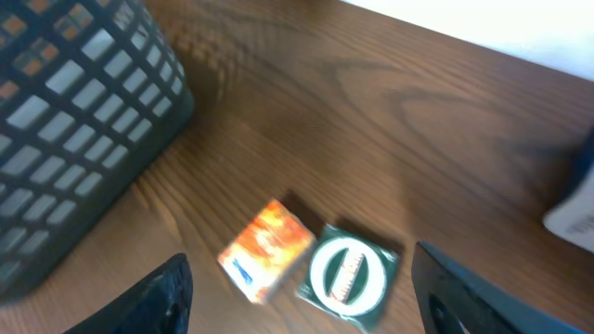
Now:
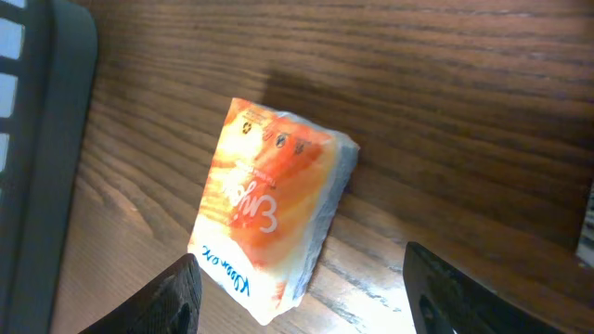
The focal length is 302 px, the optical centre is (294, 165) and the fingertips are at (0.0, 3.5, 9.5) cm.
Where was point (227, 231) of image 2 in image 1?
[252, 255]
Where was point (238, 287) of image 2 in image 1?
[247, 282]
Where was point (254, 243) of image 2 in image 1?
[264, 265]
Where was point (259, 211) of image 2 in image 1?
[271, 252]
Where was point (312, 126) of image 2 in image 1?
[304, 227]
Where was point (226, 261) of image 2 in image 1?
[244, 268]
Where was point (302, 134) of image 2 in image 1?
[300, 229]
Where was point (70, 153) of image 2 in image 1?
[135, 167]
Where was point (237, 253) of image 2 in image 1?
[253, 267]
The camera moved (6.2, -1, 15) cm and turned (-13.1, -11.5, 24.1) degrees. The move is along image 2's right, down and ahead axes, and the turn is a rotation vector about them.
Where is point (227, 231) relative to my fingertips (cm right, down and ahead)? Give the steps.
Same point in image 1: (252, 255)
Lens distortion: small
Corrected for the turn = (252, 255) rotated by (13.1, 11.5, -24.1) degrees = (337, 182)
Parallax in x = 337 - 227 = 110 px
Pixels from centre = 337 - 294 = 43 px
Depth = (focal length · move right - pixels from centre · move ahead) / parallax = (302 · 6.2 - 43 · 15) / 110 = (1872.4 - 645) / 110 = 1227.4 / 110 = 11.2 cm
Right of the camera = (x - centre x) · depth / focal length = (227 - 294) · 11.2 / 302 = -2.5 cm
Down from the camera = (y - centre y) · depth / focal length = (231 - 165) · 11.2 / 302 = 2.4 cm
Offset = (right, down, depth) - fingertips = (-2.5, 2.4, 11.2) - (0.0, 3.5, 9.5) = (-2.5, -1.1, 1.7) cm
Would the fingertips close on that exact spot? no
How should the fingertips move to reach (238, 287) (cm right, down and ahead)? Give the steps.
Same point in image 1: (247, 282)
Lens distortion: small
Corrected for the turn = (247, 282) rotated by (13.1, 11.5, -24.1) degrees = (342, 206)
Parallax in x = 342 - 238 = 104 px
Pixels from centre = 342 - 294 = 48 px
Depth = (focal length · move right - pixels from centre · move ahead) / parallax = (302 · 6.2 - 48 · 15) / 104 = (1872.4 - 720) / 104 = 1152.4 / 104 = 11.1 cm
Right of the camera = (x - centre x) · depth / focal length = (238 - 294) · 11.1 / 302 = -2.1 cm
Down from the camera = (y - centre y) · depth / focal length = (287 - 165) · 11.1 / 302 = 4.5 cm
Offset = (right, down, depth) - fingertips = (-2.1, 4.5, 11.1) - (0.0, 3.5, 9.5) = (-2.1, 1.0, 1.6) cm
Would the fingertips close on that exact spot? maybe
